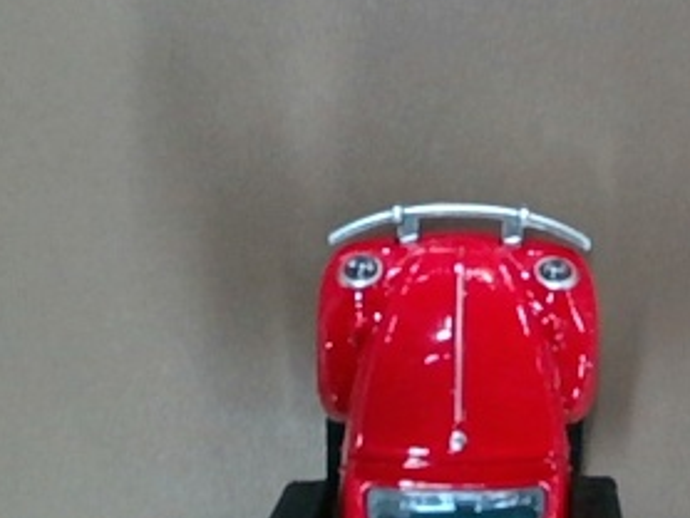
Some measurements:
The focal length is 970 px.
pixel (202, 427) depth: 18.0 cm
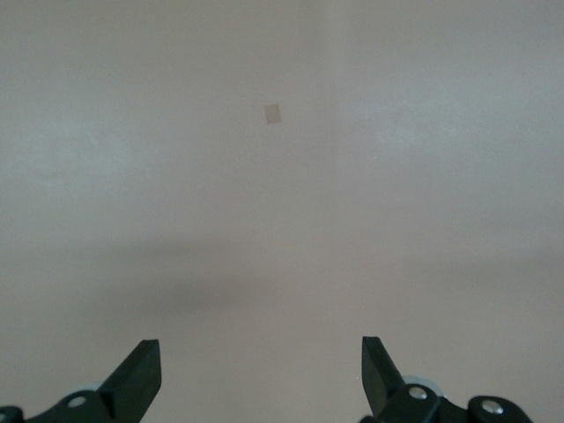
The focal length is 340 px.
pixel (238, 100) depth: 54.0 cm
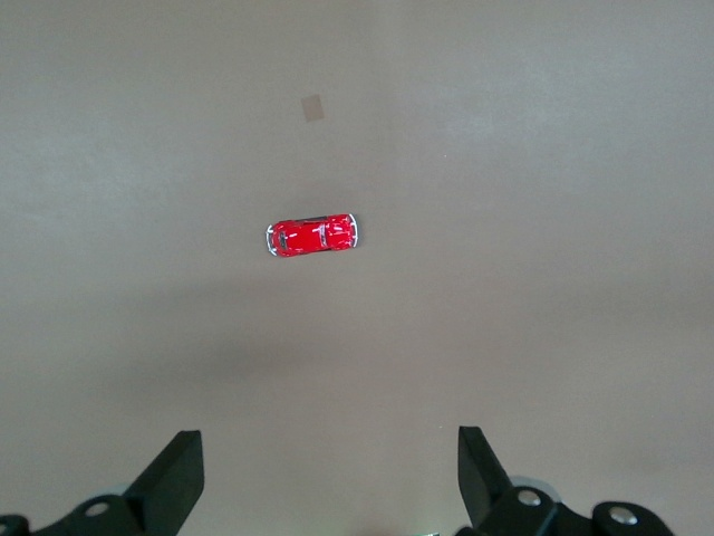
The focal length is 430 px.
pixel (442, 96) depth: 53.6 cm
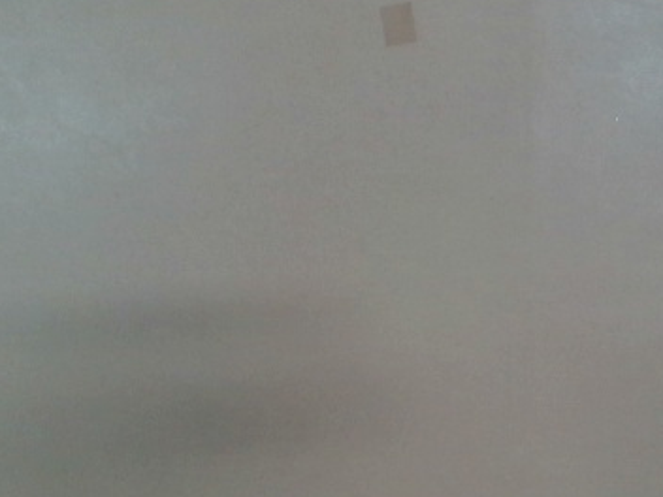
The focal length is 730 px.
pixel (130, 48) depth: 56.8 cm
